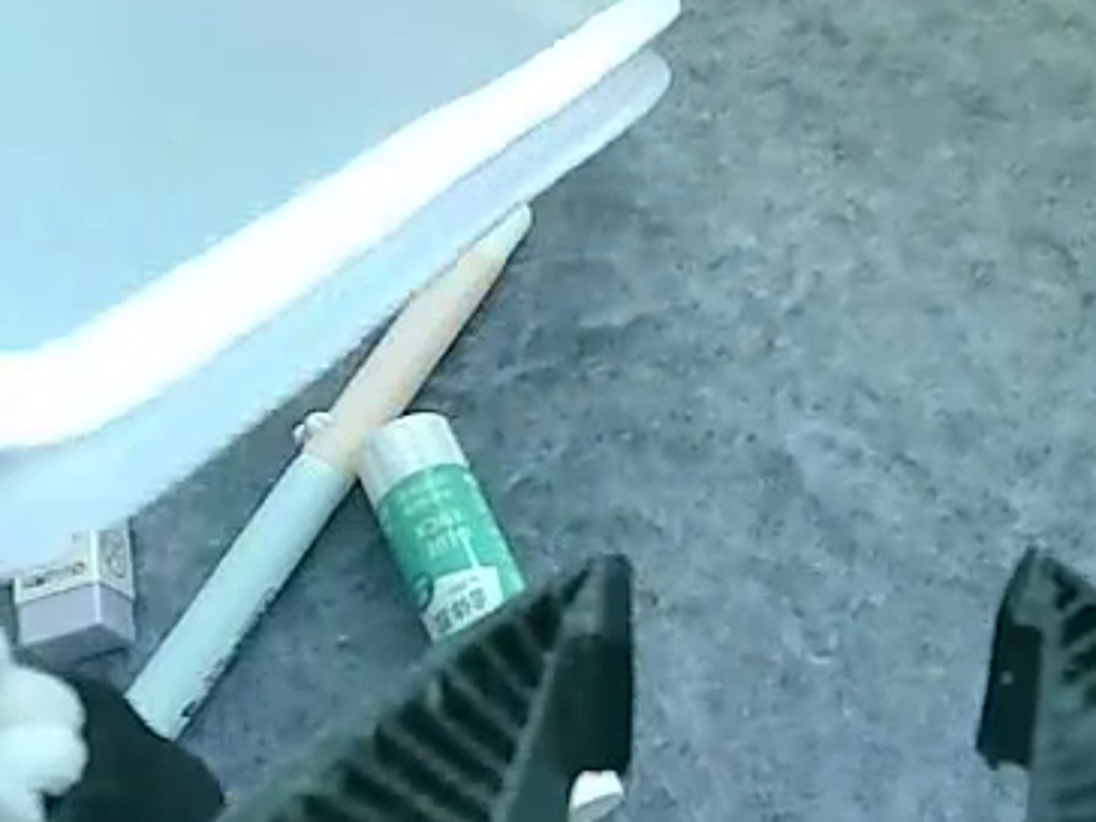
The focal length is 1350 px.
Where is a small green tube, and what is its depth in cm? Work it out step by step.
Location: (435, 528)
Edges: (386, 543), (482, 499)
Span in pixels = sqrt((482 - 386)^2 + (543 - 499)^2) = 106 px
Physical span: about 1.9 cm
Depth = focal length * physical span / span in pixels = 1350 * 1.9 / 106 = 24.2 cm
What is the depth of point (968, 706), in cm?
24.7
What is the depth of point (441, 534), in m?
0.247
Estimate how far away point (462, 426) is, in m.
0.276
